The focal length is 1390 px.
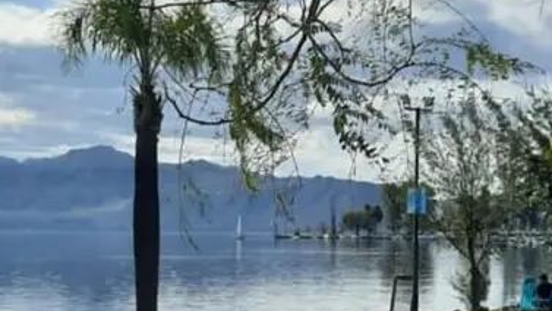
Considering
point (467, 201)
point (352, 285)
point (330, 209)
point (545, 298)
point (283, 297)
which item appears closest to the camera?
point (330, 209)

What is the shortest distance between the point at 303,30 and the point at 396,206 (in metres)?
2.05

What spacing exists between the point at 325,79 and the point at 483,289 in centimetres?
3794

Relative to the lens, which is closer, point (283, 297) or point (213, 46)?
point (213, 46)

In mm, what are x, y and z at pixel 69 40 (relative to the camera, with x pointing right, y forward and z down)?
(-2858, 19175, -1592)

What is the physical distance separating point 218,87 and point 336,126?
1.97ft

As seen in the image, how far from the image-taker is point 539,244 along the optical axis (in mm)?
50769

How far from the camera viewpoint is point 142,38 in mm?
6498

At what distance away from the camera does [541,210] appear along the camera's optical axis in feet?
145

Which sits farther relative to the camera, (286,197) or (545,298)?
(545,298)

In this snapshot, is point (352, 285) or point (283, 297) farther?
point (352, 285)

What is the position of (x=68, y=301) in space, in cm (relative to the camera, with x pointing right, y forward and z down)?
(-802, 5340, 562)

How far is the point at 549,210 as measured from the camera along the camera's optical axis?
1702 inches

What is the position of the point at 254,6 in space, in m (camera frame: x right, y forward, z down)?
(-0.09, 5.63, -0.60)

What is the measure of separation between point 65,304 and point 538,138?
19233 mm

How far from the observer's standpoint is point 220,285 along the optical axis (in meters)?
67.1

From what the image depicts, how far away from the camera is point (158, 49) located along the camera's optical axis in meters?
7.10

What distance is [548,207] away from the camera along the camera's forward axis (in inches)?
1702

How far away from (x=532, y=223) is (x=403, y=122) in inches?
1665

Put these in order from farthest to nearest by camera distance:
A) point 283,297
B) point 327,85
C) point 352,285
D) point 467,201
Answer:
point 352,285
point 283,297
point 467,201
point 327,85

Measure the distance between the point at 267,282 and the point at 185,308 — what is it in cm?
2445

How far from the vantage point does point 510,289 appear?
64.8m

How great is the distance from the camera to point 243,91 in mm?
5531
